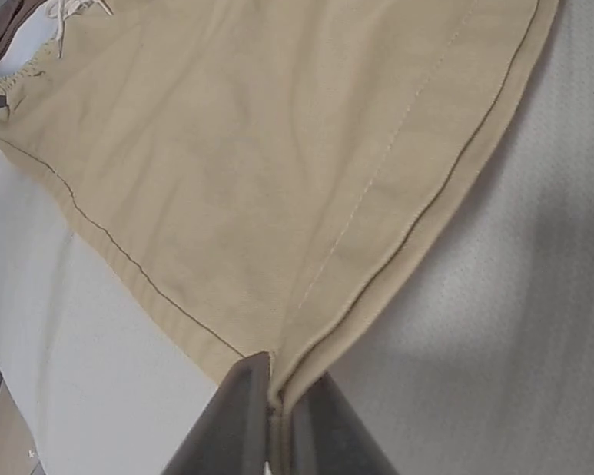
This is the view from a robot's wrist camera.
Tell which is farther away: pixel (142, 273) or pixel (233, 251).
A. pixel (233, 251)
B. pixel (142, 273)
B

Is it pixel (465, 51) or pixel (237, 187) that's farther from the camera?
A. pixel (465, 51)
B. pixel (237, 187)
B

Camera-wise, pixel (24, 400) or pixel (436, 468), which is closer?
A. pixel (24, 400)
B. pixel (436, 468)
B

Depth reading at pixel (424, 407)?
A. 0.227 m
B. 0.484 m
C. 0.107 m
C

how far away is pixel (237, 187) from pixel (142, 273)
A. 0.108 m
B. 0.200 m
C. 0.032 m
D. 0.059 m
D

